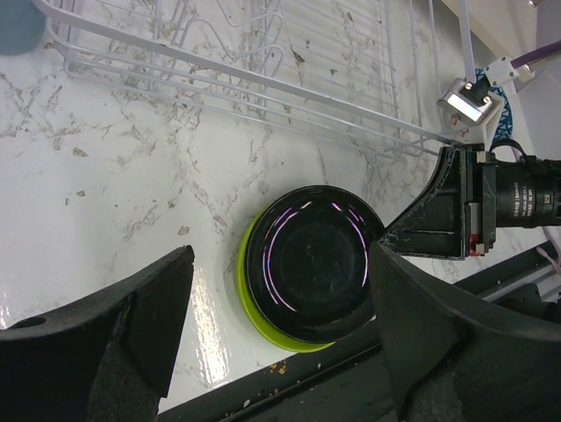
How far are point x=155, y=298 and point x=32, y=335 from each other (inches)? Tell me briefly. Just about 1.9 inches.
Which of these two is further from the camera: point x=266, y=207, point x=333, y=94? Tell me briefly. Point x=333, y=94, by depth.
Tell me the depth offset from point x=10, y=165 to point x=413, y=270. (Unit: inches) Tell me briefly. -6.1 inches, approximately.
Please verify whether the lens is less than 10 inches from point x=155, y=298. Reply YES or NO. YES
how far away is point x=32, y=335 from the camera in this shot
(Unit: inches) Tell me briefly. Close to 2.4 inches.
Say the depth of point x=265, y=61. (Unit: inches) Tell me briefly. About 15.3 inches.
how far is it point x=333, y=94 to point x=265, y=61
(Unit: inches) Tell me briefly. About 3.8 inches.
